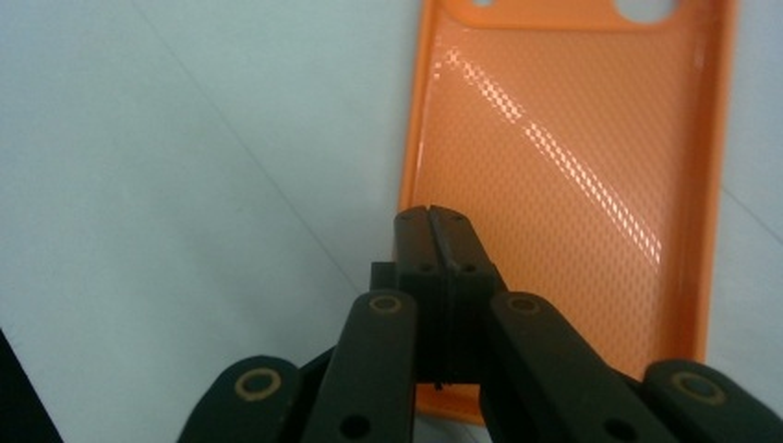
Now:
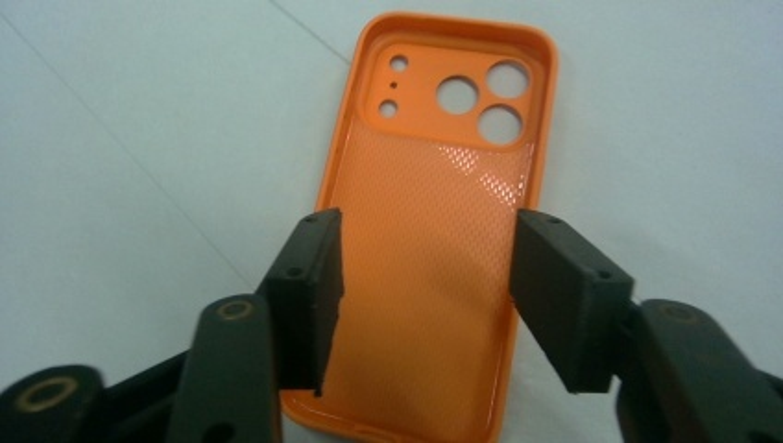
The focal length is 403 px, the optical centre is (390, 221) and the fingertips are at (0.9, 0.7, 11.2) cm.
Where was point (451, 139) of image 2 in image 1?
[576, 24]
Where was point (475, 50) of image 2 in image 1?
out of view
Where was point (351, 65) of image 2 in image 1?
out of view
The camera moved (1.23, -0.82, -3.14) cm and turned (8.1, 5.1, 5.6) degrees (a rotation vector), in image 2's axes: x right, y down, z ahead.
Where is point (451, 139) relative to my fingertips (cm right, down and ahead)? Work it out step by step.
Match in image 1: (576, 24)
Lens distortion: small
Without the rotation = (576, 24) rotated by (-8.1, -5.1, -5.6) degrees = (510, 82)
Shift in x = 510 - 451 = 59 px
Pixels from centre = 510 - 390 = 120 px
Depth = (focal length * move right - pixels from centre * move ahead) / shift = (403 * 1.23 - 120 * (-3.14)) / 59 = (495.69 - (-376.8)) / 59 = 872.49 / 59 = 14.8 cm
Right of the camera = (x - centre x) * depth / focal length = (451 - 390) * 14.8 / 403 = 2.2 cm
Down from the camera = (y - centre y) * depth / focal length = (139 - 221) * 14.8 / 403 = -3.0 cm
From the fingertips = (right, down, depth) - fingertips = (2.2, -3.0, 14.8) - (0.9, 0.7, 11.2) = (1.3, -3.7, 3.6) cm
Would closing now pinch that exact spot? no
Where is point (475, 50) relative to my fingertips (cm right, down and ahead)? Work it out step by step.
Match in image 1: out of view, so can't triangulate
Depth by eye: about 16.1 cm
Right of the camera = (x - centre x) * depth / focal length = (475 - 390) * 16.1 / 403 = 3.4 cm
Down from the camera = (y - centre y) * depth / focal length = (50 - 221) * 16.1 / 403 = -6.8 cm
From the fingertips = (right, down, depth) - fingertips = (3.4, -6.8, 16.1) - (0.9, 0.7, 11.2) = (2.5, -7.5, 4.9) cm
Would closing now pinch that exact spot? no
